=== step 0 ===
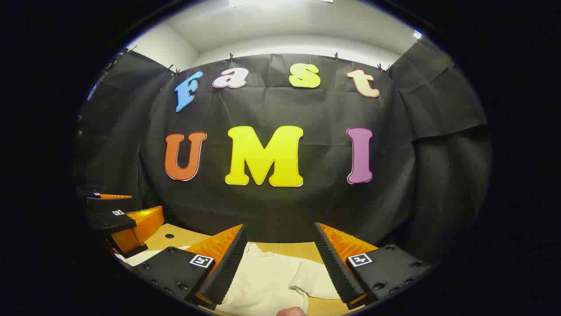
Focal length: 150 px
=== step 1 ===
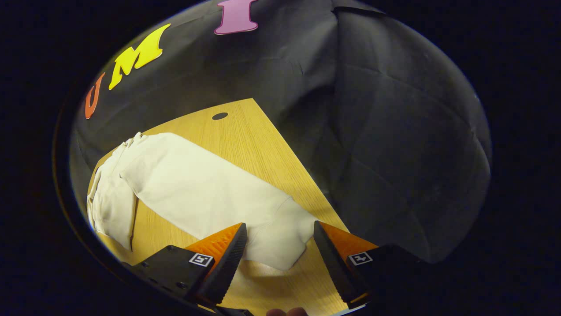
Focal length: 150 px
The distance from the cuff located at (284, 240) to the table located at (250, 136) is 0.261 meters.
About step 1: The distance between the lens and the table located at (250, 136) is 0.324 meters.
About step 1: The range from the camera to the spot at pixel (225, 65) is 0.431 meters.
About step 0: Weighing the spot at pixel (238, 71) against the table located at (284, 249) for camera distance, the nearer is the table located at (284, 249).
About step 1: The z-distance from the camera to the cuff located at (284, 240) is 0.131 meters.
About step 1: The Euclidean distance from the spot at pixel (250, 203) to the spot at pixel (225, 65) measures 0.589 meters.
